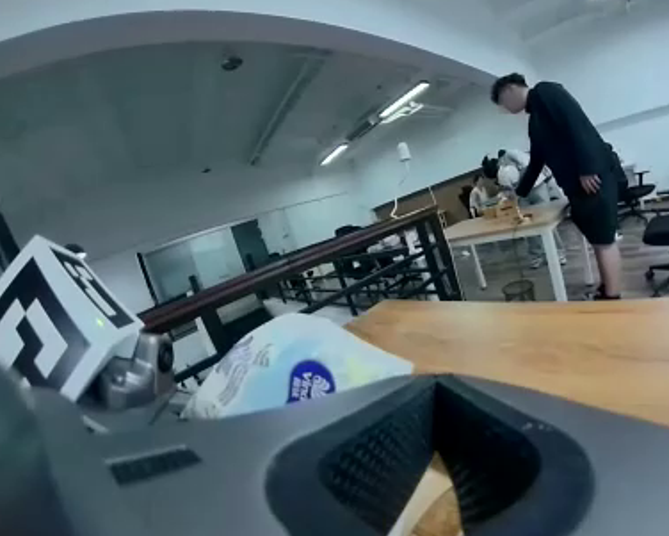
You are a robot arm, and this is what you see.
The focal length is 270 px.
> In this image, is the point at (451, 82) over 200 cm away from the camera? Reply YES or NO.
YES.
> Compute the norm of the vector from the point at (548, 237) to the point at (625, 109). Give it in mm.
~3693 mm
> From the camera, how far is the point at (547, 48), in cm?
Roughly 252.6 cm from the viewpoint.
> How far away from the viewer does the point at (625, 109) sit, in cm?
Estimated at 194.0 cm.
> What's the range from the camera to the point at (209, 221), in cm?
Estimated at 599.3 cm.
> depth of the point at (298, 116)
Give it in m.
About 4.802 m from the camera.
